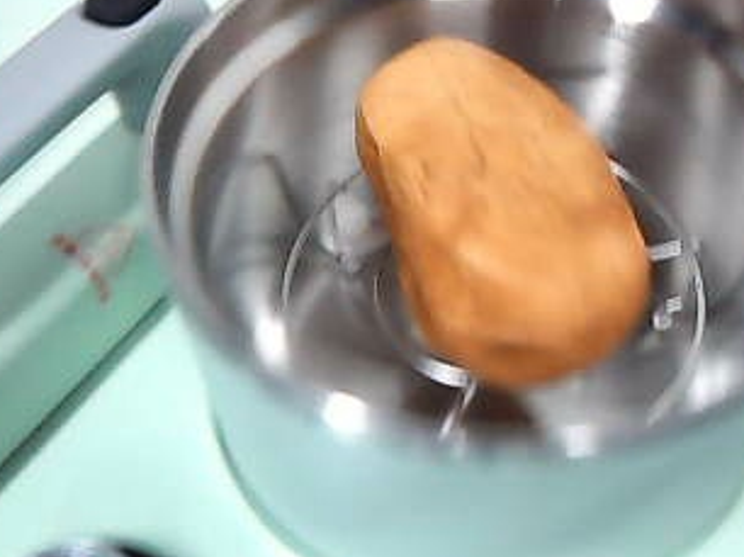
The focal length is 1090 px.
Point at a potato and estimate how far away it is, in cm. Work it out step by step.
Pixel: (523, 268)
Endpoints: (395, 241), (612, 169)
Span in the image = sqrt((612 - 395)^2 + (241 - 169)^2) = 229 px
Actual span ≈ 5.1 cm
Distance from the camera = focal length * actual span / span in the image = 1090 * 5.1 / 229 = 24.3 cm
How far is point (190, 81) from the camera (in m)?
0.247
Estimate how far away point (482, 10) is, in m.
0.283
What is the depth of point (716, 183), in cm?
27.3
